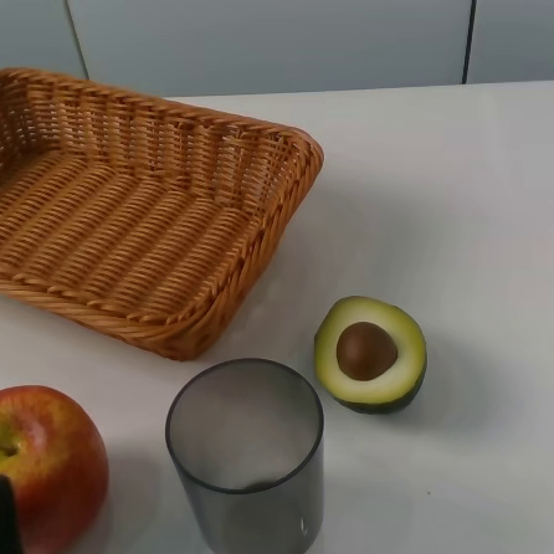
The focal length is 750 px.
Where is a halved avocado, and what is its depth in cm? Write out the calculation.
Pixel: (372, 353)
Endpoints: (318, 330), (422, 382)
Size in pixels = √((422 − 318)² + (382 − 330)²) = 116 px
Physical size ≈ 6.9 cm
Depth = focal length × physical size / size in pixels = 750 × 6.9 / 116 = 44.6 cm
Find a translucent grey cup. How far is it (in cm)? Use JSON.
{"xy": [247, 456], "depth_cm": 40.2}
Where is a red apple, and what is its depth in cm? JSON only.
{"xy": [21, 462], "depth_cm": 35.6}
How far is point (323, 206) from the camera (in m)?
0.56
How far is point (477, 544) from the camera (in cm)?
38.4
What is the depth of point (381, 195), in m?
0.57
